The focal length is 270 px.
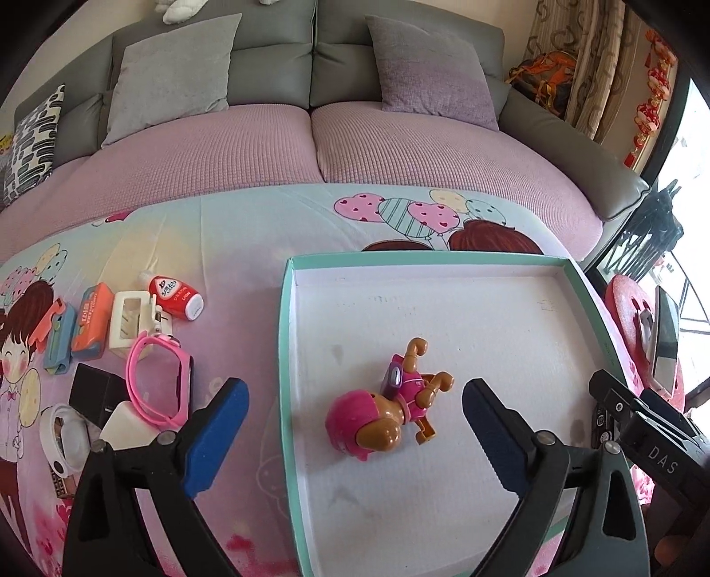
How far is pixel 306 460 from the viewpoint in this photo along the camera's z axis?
143 mm

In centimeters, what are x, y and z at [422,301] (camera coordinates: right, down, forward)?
(5.4, -0.4, 21.3)

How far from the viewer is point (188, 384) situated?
14.7cm

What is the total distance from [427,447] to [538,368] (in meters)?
0.120

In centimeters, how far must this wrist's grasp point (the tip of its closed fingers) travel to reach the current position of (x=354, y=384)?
4.5

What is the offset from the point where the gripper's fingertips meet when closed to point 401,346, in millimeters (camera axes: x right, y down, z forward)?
(34, -6, 60)

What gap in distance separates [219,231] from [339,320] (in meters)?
0.157

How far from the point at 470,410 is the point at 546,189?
0.612 meters

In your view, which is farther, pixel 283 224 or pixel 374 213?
pixel 374 213

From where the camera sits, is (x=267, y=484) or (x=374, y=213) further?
(x=374, y=213)

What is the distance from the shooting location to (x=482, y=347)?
0.194 meters

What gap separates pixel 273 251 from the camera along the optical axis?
9.17 inches

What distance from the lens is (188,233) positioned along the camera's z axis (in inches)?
9.36

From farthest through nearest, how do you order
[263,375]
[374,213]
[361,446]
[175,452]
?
[374,213] → [263,375] → [361,446] → [175,452]

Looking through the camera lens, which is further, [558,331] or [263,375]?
[558,331]

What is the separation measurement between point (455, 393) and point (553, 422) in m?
0.096

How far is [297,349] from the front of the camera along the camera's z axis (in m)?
0.183

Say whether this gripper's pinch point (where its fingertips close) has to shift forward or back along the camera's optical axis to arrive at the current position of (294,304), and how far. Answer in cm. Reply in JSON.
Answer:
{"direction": "forward", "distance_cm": 7.1}

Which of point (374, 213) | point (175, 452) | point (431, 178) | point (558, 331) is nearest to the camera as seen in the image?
point (175, 452)

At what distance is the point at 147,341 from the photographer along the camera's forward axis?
0.473 ft

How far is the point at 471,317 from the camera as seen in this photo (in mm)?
209

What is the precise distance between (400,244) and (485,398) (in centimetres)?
18.9

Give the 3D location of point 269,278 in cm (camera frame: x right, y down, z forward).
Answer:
(-6.9, -2.3, 21.6)

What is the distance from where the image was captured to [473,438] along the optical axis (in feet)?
0.511

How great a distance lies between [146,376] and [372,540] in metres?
0.191

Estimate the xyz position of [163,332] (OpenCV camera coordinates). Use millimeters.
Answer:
(-144, 20, 171)

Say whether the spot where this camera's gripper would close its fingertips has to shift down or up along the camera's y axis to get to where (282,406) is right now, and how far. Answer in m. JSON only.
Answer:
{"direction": "down", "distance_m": 0.018}
